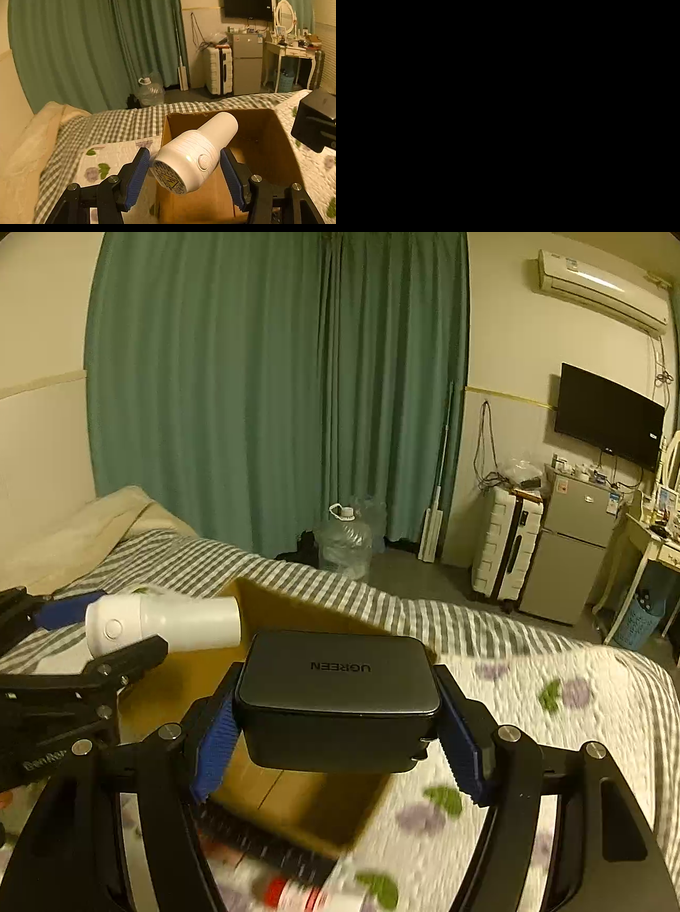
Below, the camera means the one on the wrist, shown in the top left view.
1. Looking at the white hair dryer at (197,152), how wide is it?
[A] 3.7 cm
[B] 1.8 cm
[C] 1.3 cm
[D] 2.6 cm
[A] 3.7 cm
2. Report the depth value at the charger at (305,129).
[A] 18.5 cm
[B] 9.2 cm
[B] 9.2 cm
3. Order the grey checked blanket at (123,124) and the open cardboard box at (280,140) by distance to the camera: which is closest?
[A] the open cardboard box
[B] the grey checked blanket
[A] the open cardboard box
